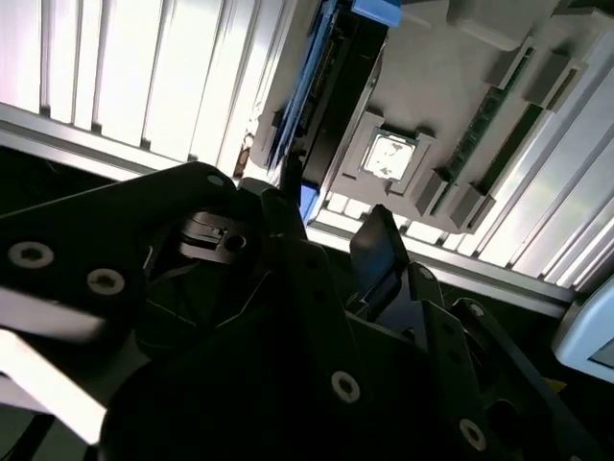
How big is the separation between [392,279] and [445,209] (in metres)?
0.233

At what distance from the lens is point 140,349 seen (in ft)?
0.232

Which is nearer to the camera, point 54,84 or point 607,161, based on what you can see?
point 54,84

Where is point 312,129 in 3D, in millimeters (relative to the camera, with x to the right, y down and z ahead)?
(3, -40, 153)

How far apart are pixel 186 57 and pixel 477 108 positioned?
0.738 feet

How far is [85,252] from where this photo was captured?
69 mm

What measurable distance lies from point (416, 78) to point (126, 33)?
0.707 feet

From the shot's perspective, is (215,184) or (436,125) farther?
(436,125)

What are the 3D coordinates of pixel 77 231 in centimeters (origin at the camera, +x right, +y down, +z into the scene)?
(-4.4, 0.1, 7.2)

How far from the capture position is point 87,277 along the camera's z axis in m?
0.065

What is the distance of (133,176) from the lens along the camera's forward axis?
0.325m

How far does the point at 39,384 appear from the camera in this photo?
64 mm

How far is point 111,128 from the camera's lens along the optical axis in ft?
1.004

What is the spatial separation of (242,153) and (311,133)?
0.178m

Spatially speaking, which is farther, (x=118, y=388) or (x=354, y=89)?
(x=354, y=89)

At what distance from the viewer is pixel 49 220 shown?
71mm

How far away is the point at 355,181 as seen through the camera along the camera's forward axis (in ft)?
1.050
